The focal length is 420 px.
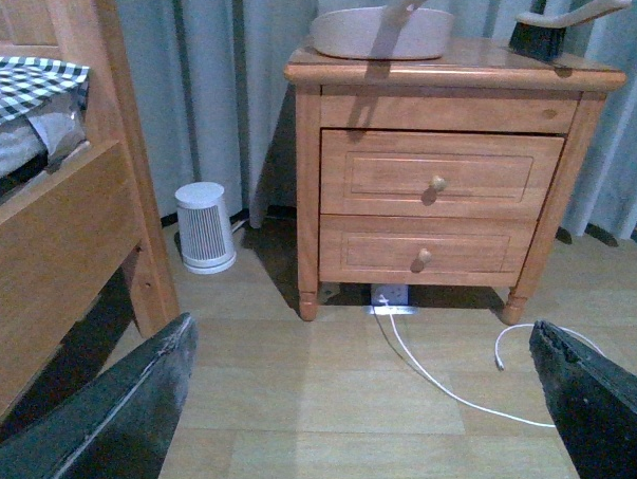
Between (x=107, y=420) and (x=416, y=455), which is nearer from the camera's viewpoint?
(x=107, y=420)

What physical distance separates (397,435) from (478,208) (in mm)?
389

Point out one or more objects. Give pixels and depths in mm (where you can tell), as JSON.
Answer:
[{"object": "dustpan", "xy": [382, 31], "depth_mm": 580}, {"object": "small white heater", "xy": [206, 227], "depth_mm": 930}, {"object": "white cable", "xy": [447, 391]}, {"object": "nightstand", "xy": [444, 185], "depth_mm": 680}, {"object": "brush", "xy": [565, 22], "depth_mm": 584}]

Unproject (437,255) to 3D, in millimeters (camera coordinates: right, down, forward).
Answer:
(216, 29, 760)

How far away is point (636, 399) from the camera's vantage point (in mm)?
74

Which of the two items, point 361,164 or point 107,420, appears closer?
point 107,420

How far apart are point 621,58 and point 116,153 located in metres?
0.964

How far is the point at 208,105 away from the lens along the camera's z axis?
3.005 feet

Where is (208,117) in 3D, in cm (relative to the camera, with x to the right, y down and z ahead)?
(-23.9, -26.5, 92.3)

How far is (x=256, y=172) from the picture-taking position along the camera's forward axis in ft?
3.343

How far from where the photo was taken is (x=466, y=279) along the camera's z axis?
777 mm

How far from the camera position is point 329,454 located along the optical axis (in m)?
0.624

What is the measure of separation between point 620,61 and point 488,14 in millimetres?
286

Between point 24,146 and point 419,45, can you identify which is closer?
point 24,146

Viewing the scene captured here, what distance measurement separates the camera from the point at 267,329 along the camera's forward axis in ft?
2.773

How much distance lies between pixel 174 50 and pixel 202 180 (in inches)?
10.78

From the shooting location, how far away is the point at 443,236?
73.7cm

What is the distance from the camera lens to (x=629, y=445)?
70mm
